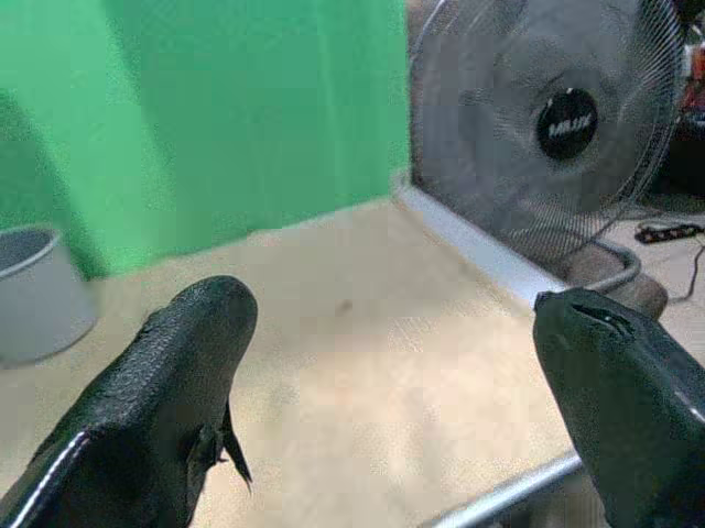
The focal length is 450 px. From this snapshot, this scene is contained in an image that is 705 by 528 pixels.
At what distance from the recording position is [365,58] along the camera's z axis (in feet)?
1.447

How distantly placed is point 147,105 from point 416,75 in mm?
339

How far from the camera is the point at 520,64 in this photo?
57.5cm

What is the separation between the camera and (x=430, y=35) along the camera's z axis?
1.853 ft

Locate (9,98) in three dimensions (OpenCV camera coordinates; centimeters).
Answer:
(-28.0, -13.3, 36.0)

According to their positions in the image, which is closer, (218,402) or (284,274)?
(218,402)

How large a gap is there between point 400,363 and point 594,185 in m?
0.541

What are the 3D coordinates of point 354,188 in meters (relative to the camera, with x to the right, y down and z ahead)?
(-0.003, -0.084, 0.507)

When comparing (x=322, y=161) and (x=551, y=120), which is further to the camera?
(x=551, y=120)

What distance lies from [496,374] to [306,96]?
0.312 meters

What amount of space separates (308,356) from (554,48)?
20.38 inches

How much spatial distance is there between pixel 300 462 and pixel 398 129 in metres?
0.360

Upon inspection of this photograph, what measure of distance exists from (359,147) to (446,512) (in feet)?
1.200

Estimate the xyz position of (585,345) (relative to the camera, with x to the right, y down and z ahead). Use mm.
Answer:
(41, 15, 80)

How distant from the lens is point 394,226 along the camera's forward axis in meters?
0.466

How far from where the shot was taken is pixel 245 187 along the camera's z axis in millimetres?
461

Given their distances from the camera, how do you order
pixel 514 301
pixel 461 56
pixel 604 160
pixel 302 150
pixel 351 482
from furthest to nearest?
pixel 604 160
pixel 461 56
pixel 302 150
pixel 514 301
pixel 351 482

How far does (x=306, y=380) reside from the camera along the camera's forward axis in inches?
11.75

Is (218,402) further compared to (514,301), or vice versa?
(514,301)

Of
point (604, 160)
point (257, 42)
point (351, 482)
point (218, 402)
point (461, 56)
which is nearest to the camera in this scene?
point (218, 402)

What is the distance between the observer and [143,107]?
1.295 feet

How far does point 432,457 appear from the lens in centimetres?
24.1

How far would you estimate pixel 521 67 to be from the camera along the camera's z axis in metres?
0.576
